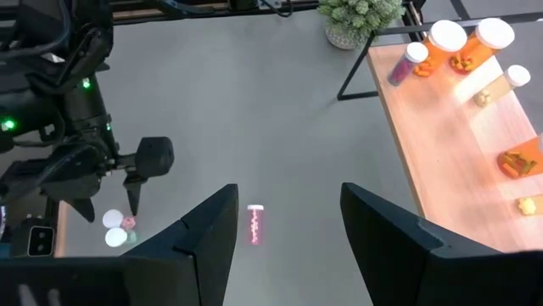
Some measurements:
**What's the 3D distance point column 112, row 91 to point column 300, row 85? (Unit: inches)**
That's roughly 14.7 inches.

**Give an estimate of the distance between point column 328, row 144 and point column 338, row 15. (Unit: inches)**
9.2 inches

**What's the camera depth reading for point column 112, row 91? (Unit: inches)**
21.2 inches, roughly.

**what is distance of point column 300, row 85 to the camera
(Unit: inches)**
22.0 inches from the camera.

**What's the range from the camera to point column 328, row 144? (Unit: inches)**
Point column 328, row 144 sits about 20.3 inches away.

**Estimate how far from the lens point column 338, row 15 is. (Unit: inches)**
That's 19.5 inches.

**Determine whether point column 133, row 148 is located at a distance greater than 30 inches from the camera. (yes/no)**
No

**I need to know: is point column 161, row 124 over 40 inches from the camera? (yes/no)**
No

